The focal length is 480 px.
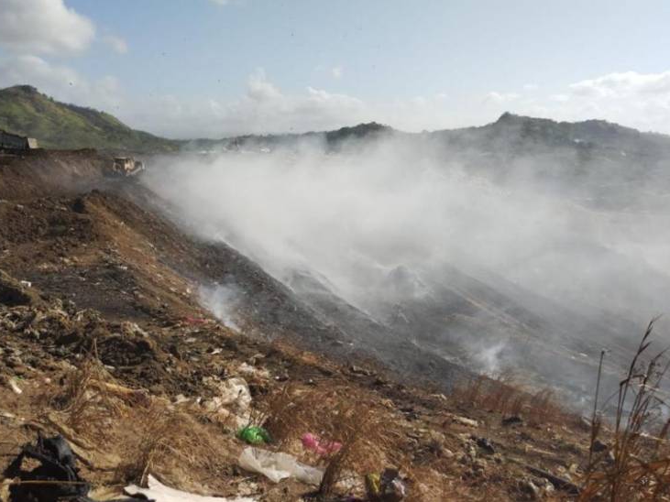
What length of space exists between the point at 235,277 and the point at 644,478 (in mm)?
11603

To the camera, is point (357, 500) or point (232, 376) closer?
point (357, 500)

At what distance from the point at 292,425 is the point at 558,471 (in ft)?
10.9

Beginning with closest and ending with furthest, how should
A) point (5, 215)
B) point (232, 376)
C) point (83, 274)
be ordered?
1. point (232, 376)
2. point (83, 274)
3. point (5, 215)

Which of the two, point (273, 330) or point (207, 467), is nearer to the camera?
point (207, 467)

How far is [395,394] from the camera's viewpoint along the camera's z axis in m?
6.99

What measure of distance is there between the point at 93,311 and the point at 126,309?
3.12 ft

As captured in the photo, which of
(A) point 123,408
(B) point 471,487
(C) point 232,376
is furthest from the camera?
(C) point 232,376

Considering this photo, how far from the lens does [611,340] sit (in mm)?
17009

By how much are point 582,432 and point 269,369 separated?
4970 millimetres

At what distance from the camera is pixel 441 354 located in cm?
1325

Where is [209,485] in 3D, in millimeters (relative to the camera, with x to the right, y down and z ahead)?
(-693, 1295, 2682)

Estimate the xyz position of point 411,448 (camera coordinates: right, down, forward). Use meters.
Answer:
(0.77, 1.97, 4.77)

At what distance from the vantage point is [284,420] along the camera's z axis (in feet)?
11.9

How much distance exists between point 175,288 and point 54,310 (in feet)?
12.9

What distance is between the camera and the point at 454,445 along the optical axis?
16.9 feet

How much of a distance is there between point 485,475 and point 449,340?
1007cm

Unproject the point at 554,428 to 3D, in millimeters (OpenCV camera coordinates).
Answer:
(3241, 2612, 6975)

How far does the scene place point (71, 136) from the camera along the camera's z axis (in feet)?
189

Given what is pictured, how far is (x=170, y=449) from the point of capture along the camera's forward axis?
2753mm

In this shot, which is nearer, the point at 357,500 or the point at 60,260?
the point at 357,500

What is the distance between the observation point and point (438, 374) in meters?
10.4

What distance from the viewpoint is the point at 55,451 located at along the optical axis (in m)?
2.16
